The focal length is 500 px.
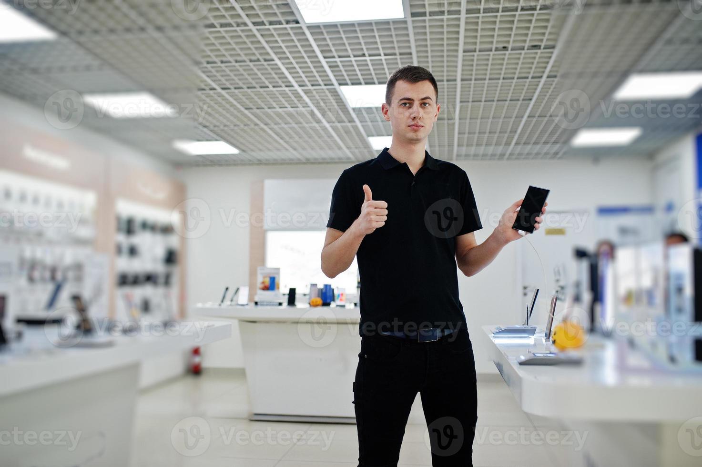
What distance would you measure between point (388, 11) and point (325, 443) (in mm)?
2760

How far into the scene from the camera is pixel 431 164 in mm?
1833

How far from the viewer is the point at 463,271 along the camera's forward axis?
1.86 m

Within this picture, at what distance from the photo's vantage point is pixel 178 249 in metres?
2.52

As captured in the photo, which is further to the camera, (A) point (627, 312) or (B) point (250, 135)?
(B) point (250, 135)

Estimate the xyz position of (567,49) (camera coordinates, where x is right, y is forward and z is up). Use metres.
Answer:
(1.28, 2.97, 1.09)

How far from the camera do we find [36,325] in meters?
1.64

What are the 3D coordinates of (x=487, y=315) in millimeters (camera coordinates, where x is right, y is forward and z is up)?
(857, 3166, -517)

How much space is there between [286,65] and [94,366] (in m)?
2.52

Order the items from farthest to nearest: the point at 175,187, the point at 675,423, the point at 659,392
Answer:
the point at 175,187, the point at 675,423, the point at 659,392

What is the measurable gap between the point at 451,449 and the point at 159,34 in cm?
247

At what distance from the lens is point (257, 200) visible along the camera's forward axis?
363cm

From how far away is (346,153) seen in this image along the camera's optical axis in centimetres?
381

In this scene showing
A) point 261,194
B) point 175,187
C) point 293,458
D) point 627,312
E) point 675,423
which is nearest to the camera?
point 675,423

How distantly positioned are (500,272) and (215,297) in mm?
2067

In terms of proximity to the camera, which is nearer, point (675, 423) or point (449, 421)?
point (675, 423)

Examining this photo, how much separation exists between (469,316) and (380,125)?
1.77 m

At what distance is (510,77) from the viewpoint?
3.58 meters

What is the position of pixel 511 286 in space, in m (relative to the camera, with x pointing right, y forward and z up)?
(1.04, 3.26, -0.34)

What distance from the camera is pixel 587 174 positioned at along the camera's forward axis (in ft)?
7.54

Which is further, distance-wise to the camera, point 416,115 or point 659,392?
point 416,115

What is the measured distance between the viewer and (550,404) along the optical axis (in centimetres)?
121

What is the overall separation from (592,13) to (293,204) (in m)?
2.33
